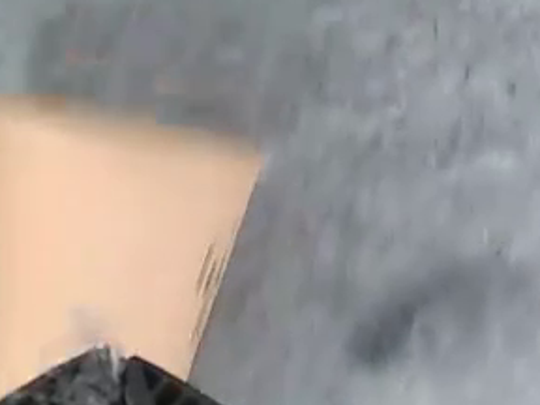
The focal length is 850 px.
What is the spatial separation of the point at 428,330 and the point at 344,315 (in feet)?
0.09

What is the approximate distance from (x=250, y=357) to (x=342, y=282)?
0.119 feet

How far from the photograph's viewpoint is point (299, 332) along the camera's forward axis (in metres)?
0.26

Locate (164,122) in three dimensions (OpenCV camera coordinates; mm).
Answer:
(-31, -24, 253)

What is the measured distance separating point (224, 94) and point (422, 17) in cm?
6.4

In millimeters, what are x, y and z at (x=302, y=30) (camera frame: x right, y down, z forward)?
(9, -51, 261)

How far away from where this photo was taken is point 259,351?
260 millimetres

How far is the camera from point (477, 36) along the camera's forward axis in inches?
10.67

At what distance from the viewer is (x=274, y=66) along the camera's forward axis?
0.26 meters

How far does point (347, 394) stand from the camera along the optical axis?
0.27m

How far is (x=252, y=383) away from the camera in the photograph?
0.26m

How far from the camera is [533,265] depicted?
27.7 centimetres

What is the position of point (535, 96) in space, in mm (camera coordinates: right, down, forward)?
(79, -32, 275)

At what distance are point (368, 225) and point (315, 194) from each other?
19 millimetres

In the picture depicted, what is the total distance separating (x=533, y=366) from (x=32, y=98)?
17.5 cm

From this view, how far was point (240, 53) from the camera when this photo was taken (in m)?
0.26

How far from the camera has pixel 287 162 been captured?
0.26 m

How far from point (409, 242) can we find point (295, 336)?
0.04 metres
